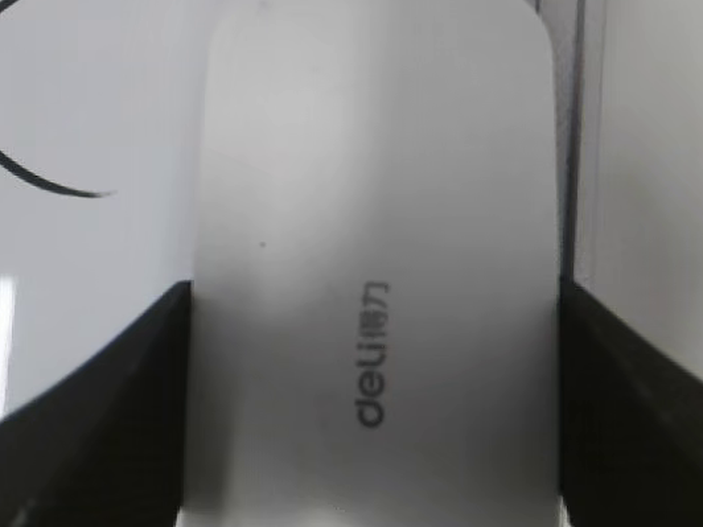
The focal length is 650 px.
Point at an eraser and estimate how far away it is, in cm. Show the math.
Position in the image: (374, 222)
Edge pixels: (196, 252), (558, 252)
Span in pixels = 558 − 196 = 362 px
True span ≈ 5.8 cm
Depth = focal length × true span ÷ span in pixels = 650 × 5.8 ÷ 362 = 10.4 cm
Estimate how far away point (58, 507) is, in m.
0.061
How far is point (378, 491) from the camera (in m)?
0.098
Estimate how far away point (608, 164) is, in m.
0.185
